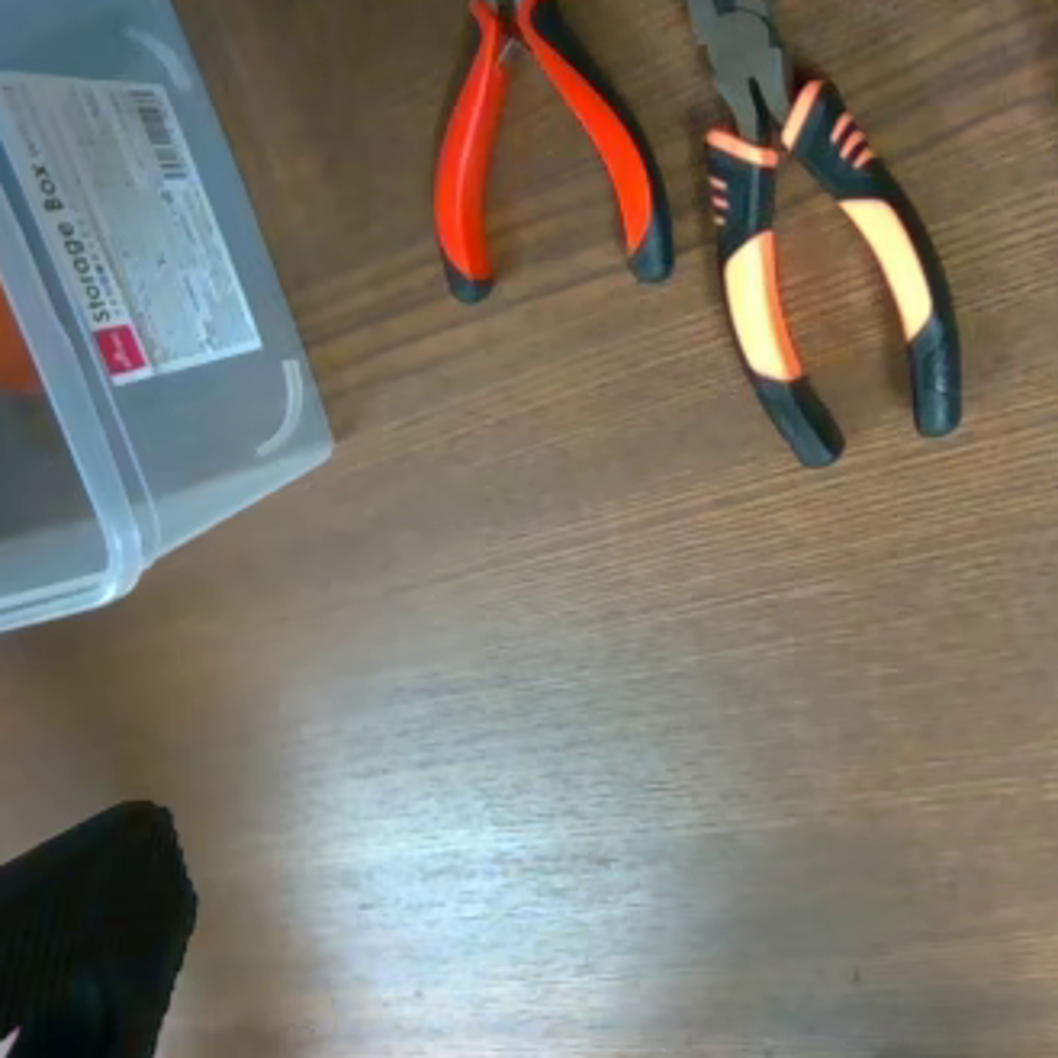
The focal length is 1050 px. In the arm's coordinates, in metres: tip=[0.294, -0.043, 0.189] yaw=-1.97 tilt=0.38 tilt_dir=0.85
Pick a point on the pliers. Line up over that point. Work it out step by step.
Pliers: at (516, 1)
Going straight down, the gripper lands at: (951, 407)
Error right in the image ≈ -0.121 m
Error up in the image ≈ 0.098 m
Image right, in the arm's axes = (cos(yaw), sin(yaw)) = (cos(-1.97), sin(-1.97)) = (-0.389, -0.921)
Image up, in the arm's axes = (-sin(yaw), cos(yaw)) = (0.921, -0.389)
Move = error right × image right + error up × image up = -0.121 × (-0.389, -0.921) + 0.098 × (0.921, -0.389) = (0.137, 0.073) m
Goal = tip + move = (0.294, -0.043) + (0.137, 0.073) = (0.431, 0.030) m
Length of the move = √(0.137² + 0.073²) = 0.155 m
Lined up before the move (within 0.02 m)? 0.155 ≥ 0.02, so no
